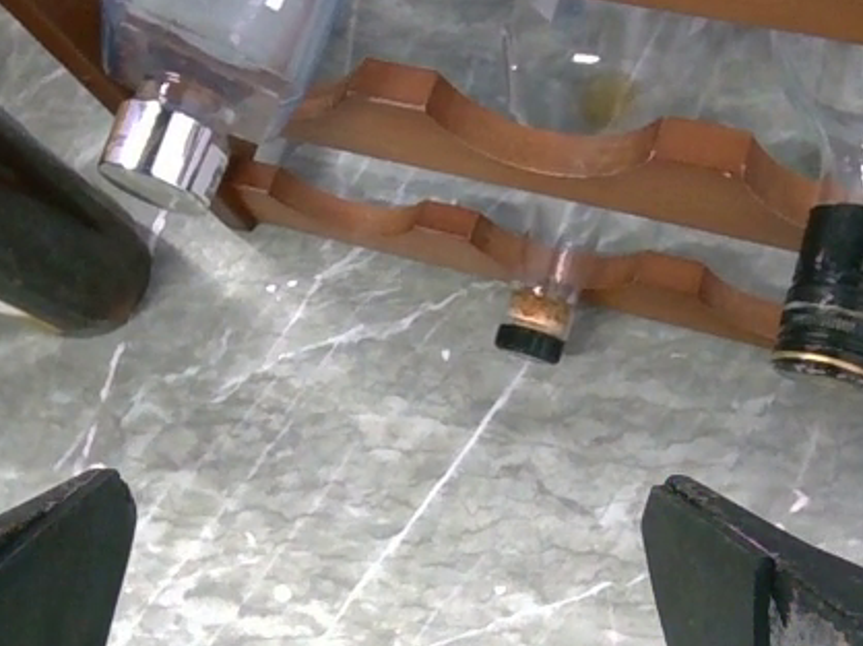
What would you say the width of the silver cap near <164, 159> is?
0.033 metres
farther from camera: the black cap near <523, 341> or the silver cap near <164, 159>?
the black cap
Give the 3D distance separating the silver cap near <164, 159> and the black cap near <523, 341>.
0.168 metres
